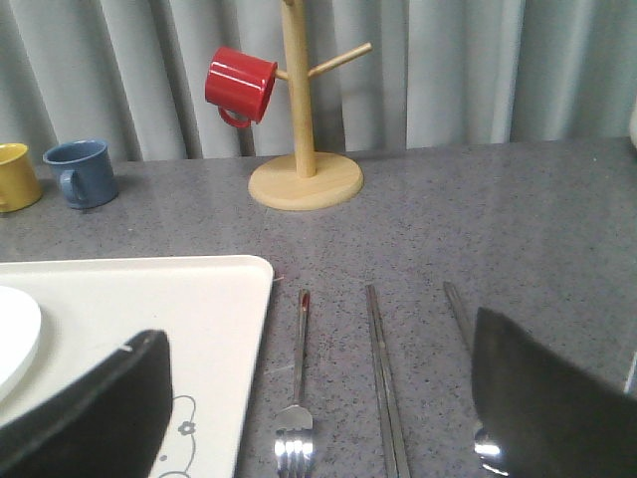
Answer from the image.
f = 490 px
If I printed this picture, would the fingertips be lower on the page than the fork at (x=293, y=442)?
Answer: no
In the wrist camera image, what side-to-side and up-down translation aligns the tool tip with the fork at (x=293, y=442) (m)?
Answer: 0.019 m left, 0.173 m down
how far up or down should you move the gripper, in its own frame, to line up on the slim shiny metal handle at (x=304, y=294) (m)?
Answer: 0.144 m down
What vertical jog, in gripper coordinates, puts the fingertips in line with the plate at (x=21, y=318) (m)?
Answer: 0.153 m down
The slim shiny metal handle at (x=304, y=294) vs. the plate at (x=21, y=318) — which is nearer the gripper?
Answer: the slim shiny metal handle
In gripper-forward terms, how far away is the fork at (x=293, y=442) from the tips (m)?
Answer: 0.154 m
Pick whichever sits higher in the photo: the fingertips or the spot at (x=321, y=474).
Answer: the fingertips
